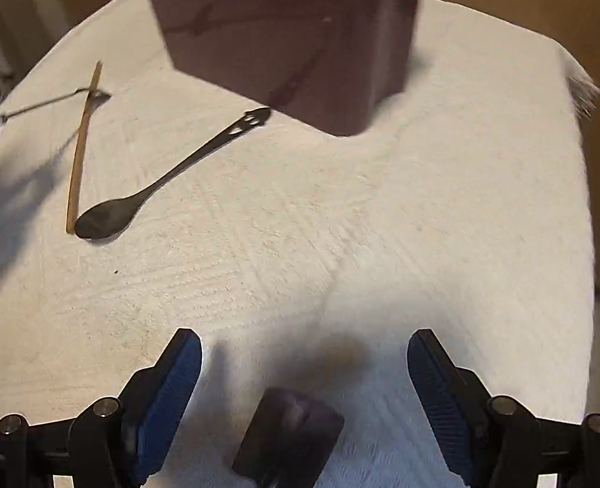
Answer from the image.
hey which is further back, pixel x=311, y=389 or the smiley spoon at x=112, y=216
The smiley spoon at x=112, y=216.
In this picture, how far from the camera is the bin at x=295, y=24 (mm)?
About 152 millimeters.
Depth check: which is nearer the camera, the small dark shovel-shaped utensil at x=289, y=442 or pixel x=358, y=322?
The small dark shovel-shaped utensil at x=289, y=442.
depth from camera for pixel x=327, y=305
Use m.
About 0.151 meters.
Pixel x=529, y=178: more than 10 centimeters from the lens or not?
Yep.
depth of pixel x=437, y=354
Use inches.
About 3.7 inches.
